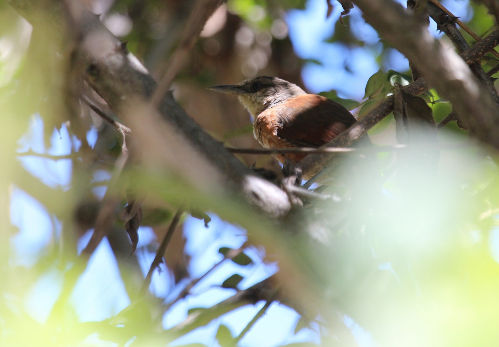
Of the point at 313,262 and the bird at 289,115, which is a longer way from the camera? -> the bird at 289,115
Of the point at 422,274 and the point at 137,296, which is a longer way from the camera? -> the point at 137,296
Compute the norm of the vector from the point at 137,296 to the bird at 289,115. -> approx. 0.166 m
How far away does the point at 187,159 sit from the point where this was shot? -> approx. 0.219 m
